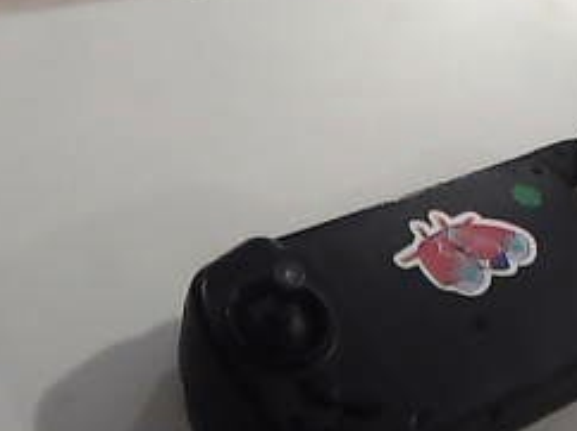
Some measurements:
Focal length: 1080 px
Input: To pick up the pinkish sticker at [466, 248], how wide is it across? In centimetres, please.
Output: Approx. 3.6 cm.
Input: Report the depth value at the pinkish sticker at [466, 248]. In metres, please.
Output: Approx. 0.347 m.
